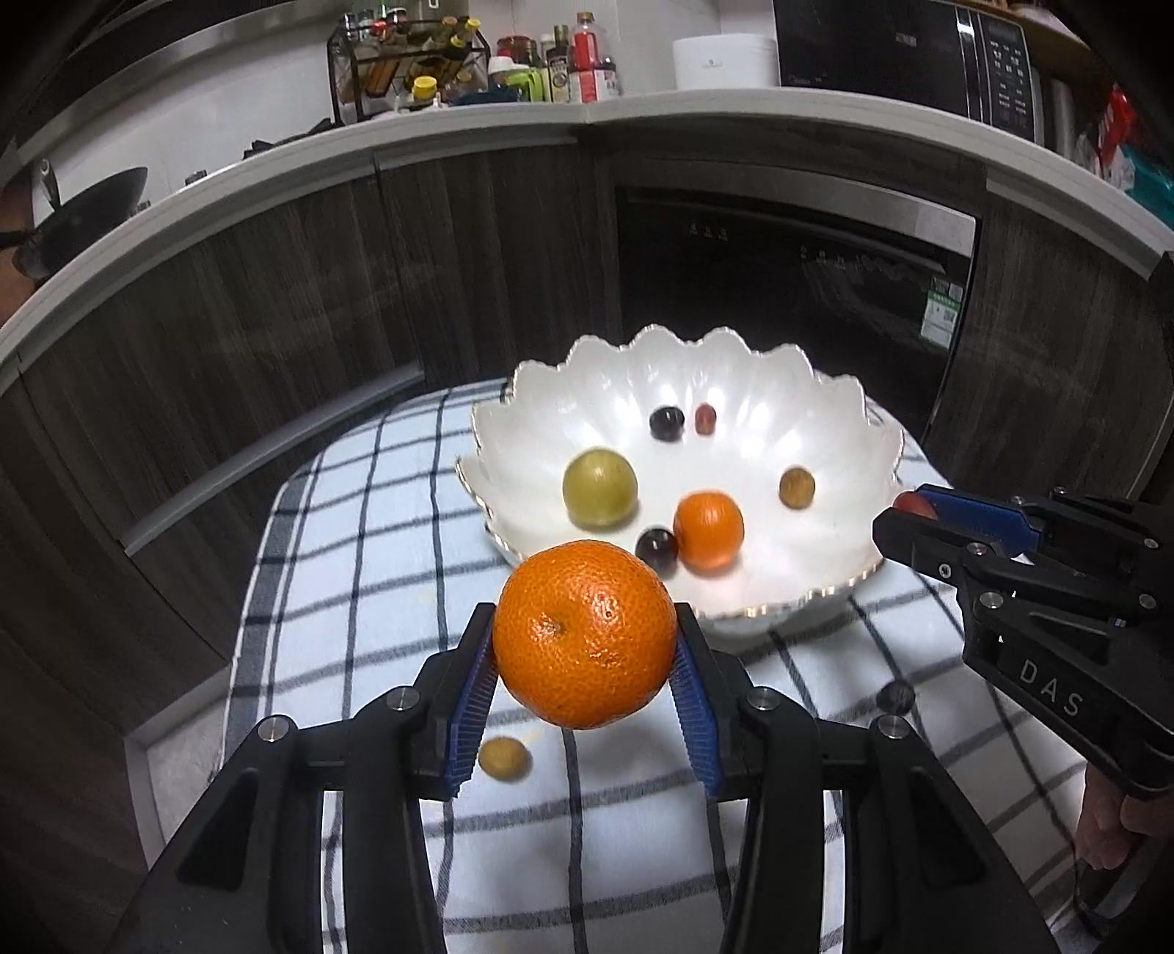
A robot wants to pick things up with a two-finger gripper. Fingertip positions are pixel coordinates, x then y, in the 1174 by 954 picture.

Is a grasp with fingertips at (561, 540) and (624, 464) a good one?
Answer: Yes

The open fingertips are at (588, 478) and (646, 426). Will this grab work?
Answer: No

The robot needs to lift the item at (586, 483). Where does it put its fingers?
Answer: [[558, 484], [648, 517]]

